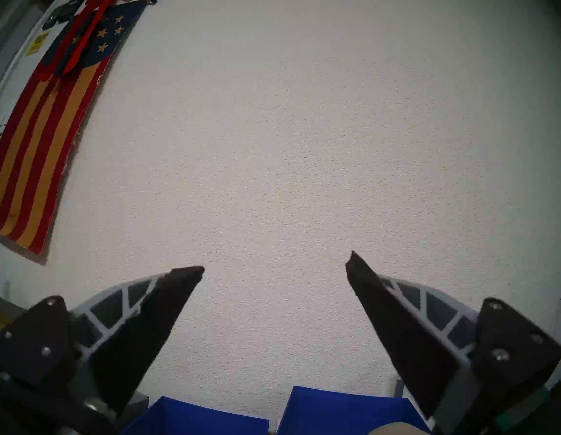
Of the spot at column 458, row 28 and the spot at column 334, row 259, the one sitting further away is the spot at column 458, row 28.
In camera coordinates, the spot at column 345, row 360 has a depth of 361 millimeters.
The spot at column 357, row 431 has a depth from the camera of 261 millimeters.
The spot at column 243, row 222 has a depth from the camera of 403 millimeters.
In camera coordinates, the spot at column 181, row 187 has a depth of 418 millimeters.
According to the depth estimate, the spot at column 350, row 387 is 353 millimeters from the camera.
